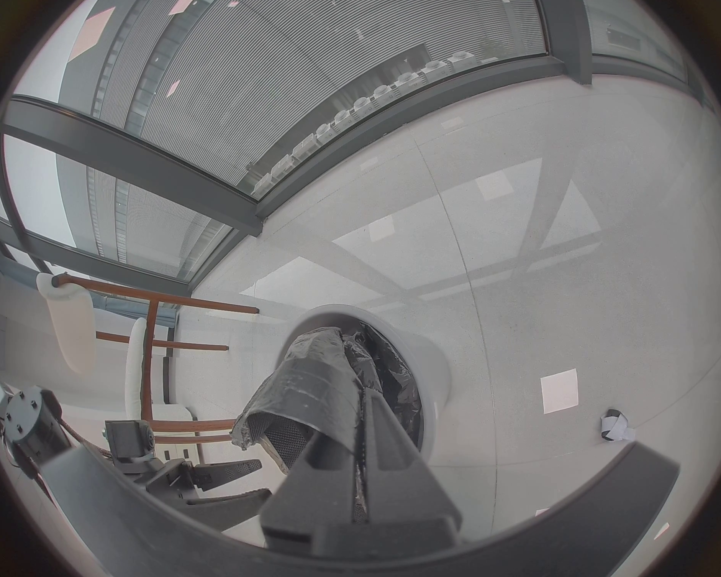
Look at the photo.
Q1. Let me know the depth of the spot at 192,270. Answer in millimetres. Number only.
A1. 1296

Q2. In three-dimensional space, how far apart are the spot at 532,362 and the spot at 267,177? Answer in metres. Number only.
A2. 1.066

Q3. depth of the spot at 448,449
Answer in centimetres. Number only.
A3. 28.5

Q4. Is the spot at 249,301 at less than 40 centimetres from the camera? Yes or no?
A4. no

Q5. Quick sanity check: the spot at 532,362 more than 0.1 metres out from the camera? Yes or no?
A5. yes

